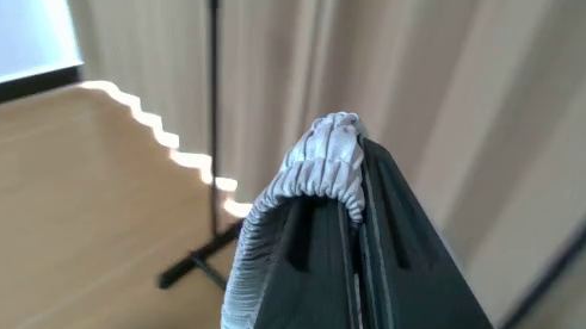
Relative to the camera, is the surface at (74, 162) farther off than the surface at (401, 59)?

Yes

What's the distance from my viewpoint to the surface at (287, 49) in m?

0.825

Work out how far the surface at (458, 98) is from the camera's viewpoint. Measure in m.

0.665

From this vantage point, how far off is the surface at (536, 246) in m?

0.741

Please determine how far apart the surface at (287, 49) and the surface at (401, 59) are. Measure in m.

0.245

